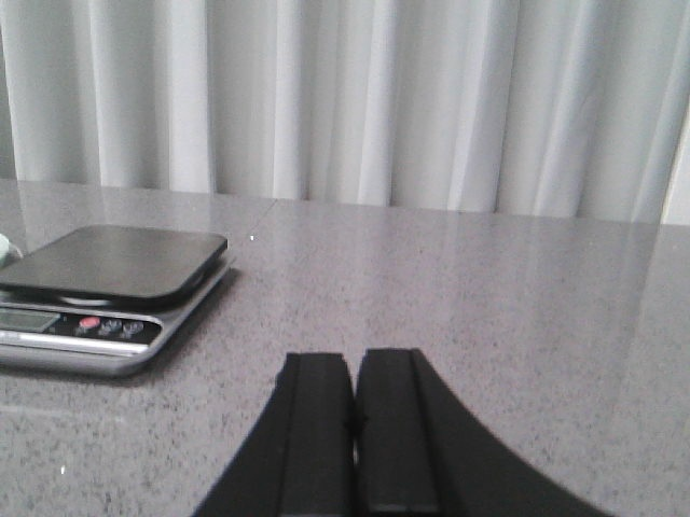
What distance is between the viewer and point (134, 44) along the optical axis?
763mm

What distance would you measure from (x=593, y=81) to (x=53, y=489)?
0.761 metres

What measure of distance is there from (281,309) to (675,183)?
0.638 metres

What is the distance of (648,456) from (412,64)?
1.944 feet

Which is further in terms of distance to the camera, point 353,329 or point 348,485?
point 353,329

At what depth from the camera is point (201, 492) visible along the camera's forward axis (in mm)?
245

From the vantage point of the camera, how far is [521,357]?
0.380 meters

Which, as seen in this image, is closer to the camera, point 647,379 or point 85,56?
point 647,379

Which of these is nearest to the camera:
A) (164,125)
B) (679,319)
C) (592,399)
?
(592,399)

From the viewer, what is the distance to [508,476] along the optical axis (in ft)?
0.227

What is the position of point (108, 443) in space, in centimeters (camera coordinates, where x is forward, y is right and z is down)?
(27.2, -11.9, 10.0)

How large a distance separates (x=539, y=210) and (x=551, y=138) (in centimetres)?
10.6

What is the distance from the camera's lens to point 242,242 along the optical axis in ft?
1.933

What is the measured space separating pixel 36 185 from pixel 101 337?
56.9 centimetres

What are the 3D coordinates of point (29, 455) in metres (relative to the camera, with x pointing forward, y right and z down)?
(0.261, -0.152, 0.102)

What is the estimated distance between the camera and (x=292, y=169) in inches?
31.10

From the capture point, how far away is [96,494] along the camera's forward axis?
0.240m

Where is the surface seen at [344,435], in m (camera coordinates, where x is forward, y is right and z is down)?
(0.082, 0.000, 0.029)

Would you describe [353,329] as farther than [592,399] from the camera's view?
Yes

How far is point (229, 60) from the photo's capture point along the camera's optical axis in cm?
76.4

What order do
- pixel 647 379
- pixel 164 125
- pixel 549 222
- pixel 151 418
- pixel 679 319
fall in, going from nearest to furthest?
pixel 151 418 < pixel 647 379 < pixel 679 319 < pixel 549 222 < pixel 164 125

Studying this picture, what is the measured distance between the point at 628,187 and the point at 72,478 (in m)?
0.785

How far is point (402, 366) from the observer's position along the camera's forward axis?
10.3 cm
